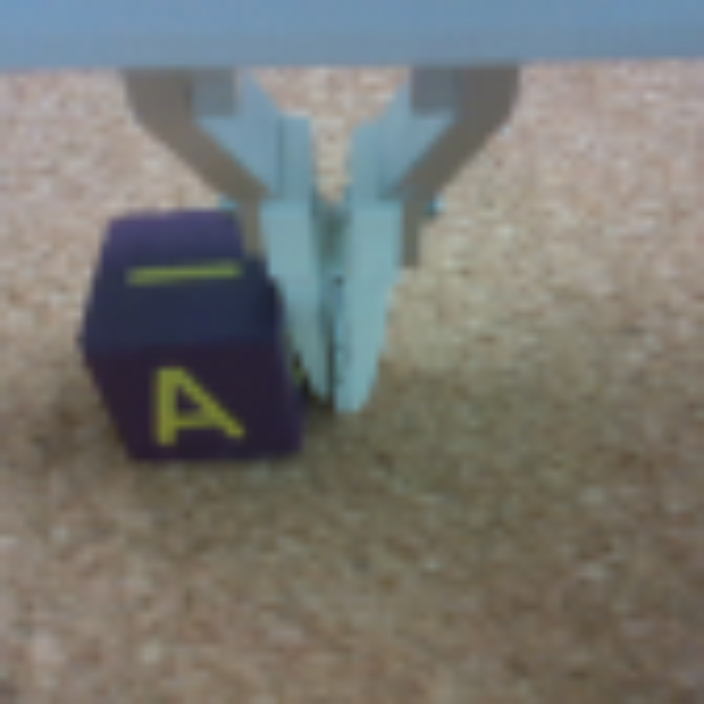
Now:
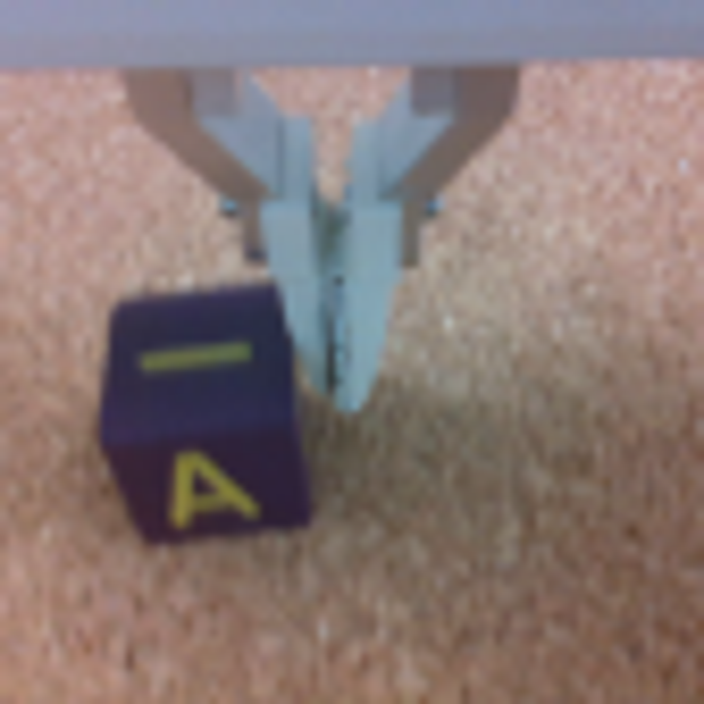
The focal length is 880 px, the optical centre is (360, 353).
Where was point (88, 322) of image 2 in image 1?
out of view
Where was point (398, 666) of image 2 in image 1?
[128, 576]
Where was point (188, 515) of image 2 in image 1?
moved
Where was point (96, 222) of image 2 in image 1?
out of view
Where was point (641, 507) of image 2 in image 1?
[397, 440]
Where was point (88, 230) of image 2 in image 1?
out of view
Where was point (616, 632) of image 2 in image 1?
[346, 553]
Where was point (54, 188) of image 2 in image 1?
out of view
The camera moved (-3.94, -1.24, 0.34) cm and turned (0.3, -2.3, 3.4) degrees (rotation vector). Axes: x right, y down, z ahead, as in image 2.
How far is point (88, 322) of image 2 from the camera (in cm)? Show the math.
In image 1: out of view, so can't triangulate
Depth: about 21.6 cm
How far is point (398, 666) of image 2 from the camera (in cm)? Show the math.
In image 1: (128, 576)
Lens distortion: small
With the camera's turn undone = (128, 576) rotated by (-0.3, 2.3, -3.4) degrees = (179, 591)
Parallax in x = 179 - 398 = -219 px
Pixels from centre = 179 - 360 = -181 px
Depth = (focal length * move right - pixels from centre * move ahead) / parallax = (880 * (-3.94) - (-181) * 0.34) / (-219) = (-3467.2 - (-61.54)) / (-219) = -3405.66 / (-219) = 15.6 cm
